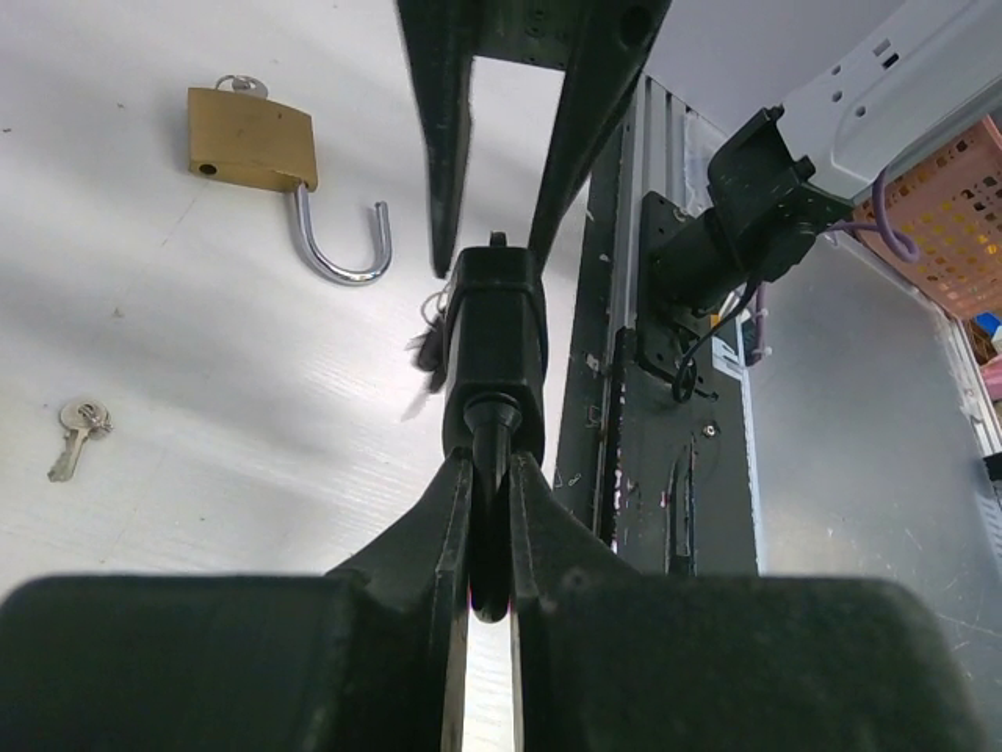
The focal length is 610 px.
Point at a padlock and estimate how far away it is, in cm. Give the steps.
Location: (252, 141)
Endpoints: (190, 133), (312, 133)
Apparent size = 312 - 190 = 122 px
Real size ≈ 6.6 cm
Depth = focal length · real size / apparent size = 610 · 6.6 / 122 = 33.0 cm
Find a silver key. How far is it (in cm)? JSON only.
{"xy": [85, 419], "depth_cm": 24.3}
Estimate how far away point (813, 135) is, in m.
0.36
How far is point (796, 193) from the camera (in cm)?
37.5
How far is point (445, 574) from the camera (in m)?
0.07
